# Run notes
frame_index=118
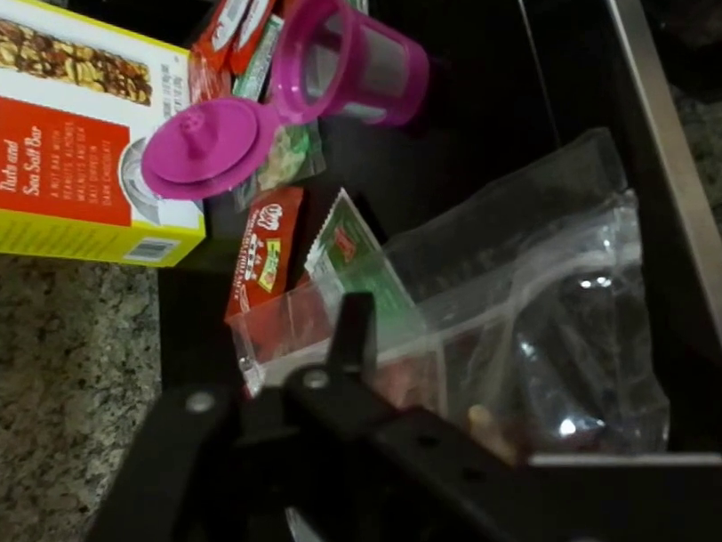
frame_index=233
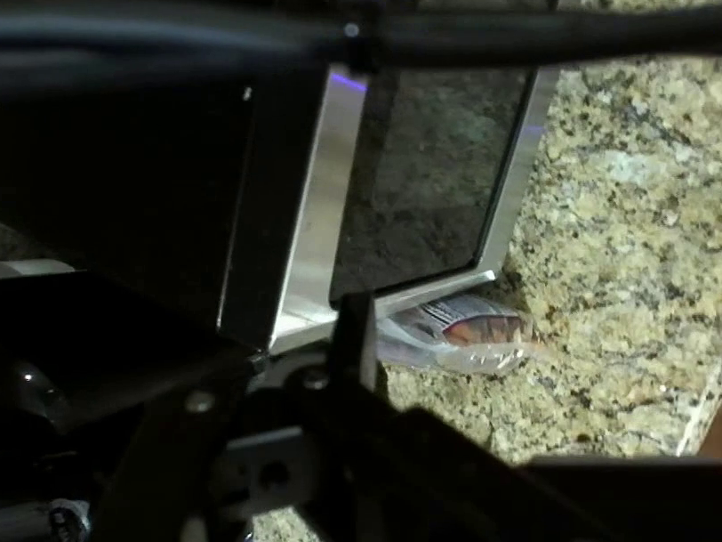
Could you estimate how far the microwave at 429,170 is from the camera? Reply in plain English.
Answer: It's about 34.6 centimetres away.
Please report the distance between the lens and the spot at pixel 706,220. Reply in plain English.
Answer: Estimated at 43.1 centimetres.
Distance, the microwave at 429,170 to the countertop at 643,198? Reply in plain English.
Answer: Straight line: 19.8 centimetres.
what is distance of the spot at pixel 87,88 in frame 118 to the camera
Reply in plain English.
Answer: That's 38.4 centimetres.
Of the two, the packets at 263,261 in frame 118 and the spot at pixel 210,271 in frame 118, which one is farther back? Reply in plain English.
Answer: The spot at pixel 210,271 in frame 118 is the more distant one.
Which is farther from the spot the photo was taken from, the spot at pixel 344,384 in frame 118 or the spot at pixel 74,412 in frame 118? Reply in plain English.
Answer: The more distant is the spot at pixel 74,412 in frame 118.
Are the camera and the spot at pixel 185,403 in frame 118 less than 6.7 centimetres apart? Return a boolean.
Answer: false
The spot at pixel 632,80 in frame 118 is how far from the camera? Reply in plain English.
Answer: The spot at pixel 632,80 in frame 118 sits about 18.1 centimetres away.
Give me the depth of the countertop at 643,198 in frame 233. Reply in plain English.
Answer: Depth: 45.2 centimetres.
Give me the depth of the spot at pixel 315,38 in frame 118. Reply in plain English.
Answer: The spot at pixel 315,38 in frame 118 sits about 25.2 centimetres away.
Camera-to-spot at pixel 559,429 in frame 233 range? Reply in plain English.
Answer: It's 51.0 centimetres away.
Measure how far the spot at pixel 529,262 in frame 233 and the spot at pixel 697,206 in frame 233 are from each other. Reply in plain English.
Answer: It comes to 13.1 centimetres.
